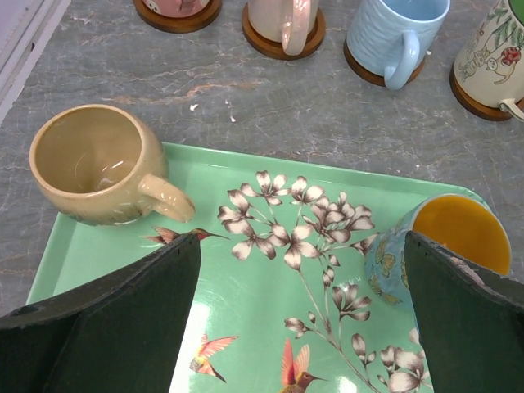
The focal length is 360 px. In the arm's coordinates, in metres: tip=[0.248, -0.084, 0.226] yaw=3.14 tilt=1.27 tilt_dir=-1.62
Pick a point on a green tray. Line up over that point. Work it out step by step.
Green tray: pixel (264, 303)
Going straight down, the gripper lands at: (270, 297)
Error right in the image ≈ -0.005 m
Error up in the image ≈ -0.006 m
Image right, in the arm's axes = (cos(yaw), sin(yaw)) = (cos(3.14), sin(3.14)) = (-1.000, 0.002)
Image up, in the arm's axes = (-sin(yaw), cos(yaw)) = (-0.002, -1.000)
Move = error right × image right + error up × image up = -0.005 × (-1.000, 0.002) + (-0.006) × (-0.002, -1.000) = (0.005, 0.006) m
New position = tip + move = (0.248, -0.084) + (0.005, 0.006) = (0.253, -0.078) m
Length of the move = √(0.005² + 0.006²) = 0.008 m
Lined up to begin with (within 0.02 m)? 0.008 < 0.02, so yes
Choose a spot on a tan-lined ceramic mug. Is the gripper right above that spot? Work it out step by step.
Tan-lined ceramic mug: pixel (98, 160)
Going straight down, the gripper lands at: (270, 297)
Error right in the image ≈ -0.171 m
Error up in the image ≈ 0.124 m
Image right, in the arm's axes = (cos(yaw), sin(yaw)) = (cos(3.14), sin(3.14)) = (-1.000, 0.002)
Image up, in the arm's axes = (-sin(yaw), cos(yaw)) = (-0.002, -1.000)
Move = error right × image right + error up × image up = -0.171 × (-1.000, 0.002) + 0.124 × (-0.002, -1.000) = (0.171, -0.124) m
New position = tip + move = (0.248, -0.084) + (0.171, -0.124) = (0.419, -0.208) m
Length of the move = √(0.171² + (-0.124)²) = 0.211 m
Lined up (within 0.02 m)? 0.211 ≥ 0.02, so no
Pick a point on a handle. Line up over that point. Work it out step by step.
Handle: pixel (175, 206)
Going straight down, the gripper lands at: (270, 297)
Error right in the image ≈ -0.085 m
Error up in the image ≈ 0.066 m
Image right, in the arm's axes = (cos(yaw), sin(yaw)) = (cos(3.14), sin(3.14)) = (-1.000, 0.002)
Image up, in the arm's axes = (-sin(yaw), cos(yaw)) = (-0.002, -1.000)
Move = error right × image right + error up × image up = -0.085 × (-1.000, 0.002) + 0.066 × (-0.002, -1.000) = (0.085, -0.066) m
New position = tip + move = (0.248, -0.084) + (0.085, -0.066) = (0.333, -0.150) m
Length of the move = √(0.085² + (-0.066)²) = 0.108 m
Lined up to begin with (within 0.02 m)? 0.108 ≥ 0.02, so no
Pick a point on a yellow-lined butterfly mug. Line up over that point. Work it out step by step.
Yellow-lined butterfly mug: pixel (452, 217)
Going straight down, the gripper lands at: (270, 297)
Error right in the image ≈ 0.150 m
Error up in the image ≈ 0.057 m
Image right, in the arm's axes = (cos(yaw), sin(yaw)) = (cos(3.14), sin(3.14)) = (-1.000, 0.002)
Image up, in the arm's axes = (-sin(yaw), cos(yaw)) = (-0.002, -1.000)
Move = error right × image right + error up × image up = 0.150 × (-1.000, 0.002) + 0.057 × (-0.002, -1.000) = (-0.150, -0.057) m
New position = tip + move = (0.248, -0.084) + (-0.150, -0.057) = (0.098, -0.141) m
Length of the move = √((-0.150)² + (-0.057)²) = 0.160 m
Lined up to begin with (within 0.02 m)? 0.160 ≥ 0.02, so no
